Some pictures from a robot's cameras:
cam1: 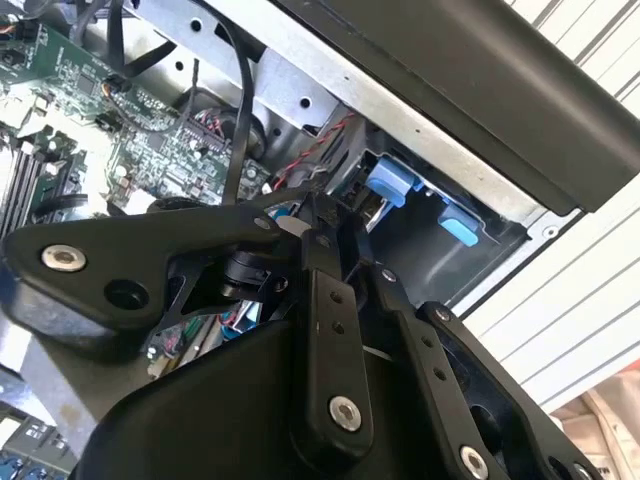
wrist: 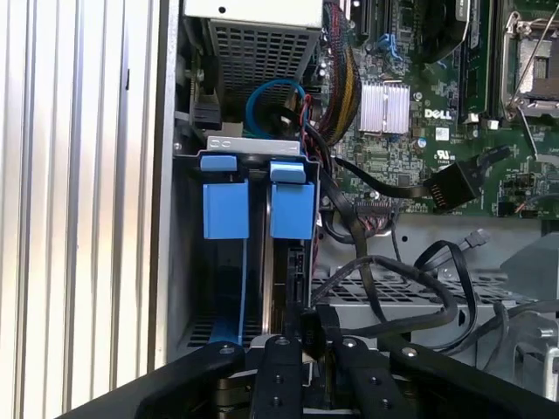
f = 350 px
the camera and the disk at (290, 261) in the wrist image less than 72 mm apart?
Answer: nope
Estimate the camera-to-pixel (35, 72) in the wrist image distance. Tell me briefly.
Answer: Looks like 298 mm.
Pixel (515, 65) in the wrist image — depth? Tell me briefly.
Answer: 318 mm, roughly.
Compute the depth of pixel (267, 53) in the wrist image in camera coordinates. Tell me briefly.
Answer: Estimated at 181 mm.
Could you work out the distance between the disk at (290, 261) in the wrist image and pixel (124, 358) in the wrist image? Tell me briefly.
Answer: 230 mm or so.
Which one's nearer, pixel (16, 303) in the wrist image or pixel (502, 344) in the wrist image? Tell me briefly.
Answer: Pixel (502, 344) in the wrist image is nearer the lens.
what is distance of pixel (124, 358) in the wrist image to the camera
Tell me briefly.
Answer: I'd estimate 311 mm.
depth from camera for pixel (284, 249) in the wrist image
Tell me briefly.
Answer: Roughly 171 mm.
